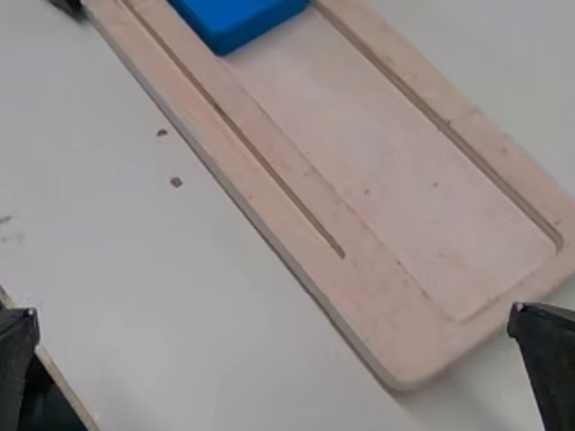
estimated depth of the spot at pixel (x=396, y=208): 0.175 m.
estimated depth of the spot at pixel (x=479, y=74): 0.200 m.
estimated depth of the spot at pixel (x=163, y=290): 0.165 m.
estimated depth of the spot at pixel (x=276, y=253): 0.171 m.
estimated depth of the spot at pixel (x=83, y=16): 0.200 m.
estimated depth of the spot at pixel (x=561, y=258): 0.172 m.
